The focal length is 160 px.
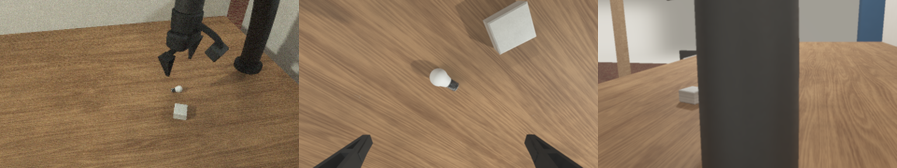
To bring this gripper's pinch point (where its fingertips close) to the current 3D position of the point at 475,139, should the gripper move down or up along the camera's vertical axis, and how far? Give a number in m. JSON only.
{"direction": "down", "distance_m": 0.051}

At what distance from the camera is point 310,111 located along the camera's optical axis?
0.700ft

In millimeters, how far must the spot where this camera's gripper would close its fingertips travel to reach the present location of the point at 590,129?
264

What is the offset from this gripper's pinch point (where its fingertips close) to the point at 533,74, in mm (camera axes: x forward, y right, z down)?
(89, 106, -49)

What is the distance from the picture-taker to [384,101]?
0.684 ft

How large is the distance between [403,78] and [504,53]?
0.404 feet

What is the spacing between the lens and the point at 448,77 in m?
0.178

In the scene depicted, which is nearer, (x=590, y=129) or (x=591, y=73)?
(x=591, y=73)

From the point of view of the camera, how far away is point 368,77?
19.1cm

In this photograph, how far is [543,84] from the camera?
7.95 inches

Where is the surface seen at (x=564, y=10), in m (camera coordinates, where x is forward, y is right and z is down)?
(0.159, 0.118, -0.074)

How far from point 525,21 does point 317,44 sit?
0.215 meters

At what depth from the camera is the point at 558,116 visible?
229 millimetres

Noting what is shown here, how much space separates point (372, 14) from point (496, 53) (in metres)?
0.138

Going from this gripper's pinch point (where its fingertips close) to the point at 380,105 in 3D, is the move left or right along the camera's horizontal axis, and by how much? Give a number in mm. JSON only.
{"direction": "left", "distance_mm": 91}

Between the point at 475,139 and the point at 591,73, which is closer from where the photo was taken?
the point at 591,73

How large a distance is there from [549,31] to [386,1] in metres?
0.172

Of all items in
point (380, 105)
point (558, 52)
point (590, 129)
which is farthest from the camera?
point (590, 129)

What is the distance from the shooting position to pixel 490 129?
23.9 cm

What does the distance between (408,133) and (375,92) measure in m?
0.079

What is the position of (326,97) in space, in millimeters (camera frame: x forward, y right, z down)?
(203, -158, 18)

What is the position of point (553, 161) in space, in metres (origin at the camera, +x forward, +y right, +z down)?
(0.088, 0.059, 0.043)

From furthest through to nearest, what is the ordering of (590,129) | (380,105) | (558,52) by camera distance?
(590,129)
(380,105)
(558,52)

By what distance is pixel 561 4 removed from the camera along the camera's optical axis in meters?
0.156

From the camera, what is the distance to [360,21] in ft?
0.524

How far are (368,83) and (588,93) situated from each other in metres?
0.288

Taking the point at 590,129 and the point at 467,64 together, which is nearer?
the point at 467,64
